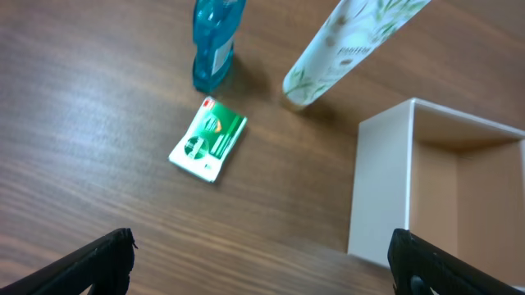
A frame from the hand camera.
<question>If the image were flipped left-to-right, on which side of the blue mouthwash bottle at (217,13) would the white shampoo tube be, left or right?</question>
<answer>Left</answer>
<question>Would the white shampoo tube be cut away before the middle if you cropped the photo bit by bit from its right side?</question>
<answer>Yes</answer>
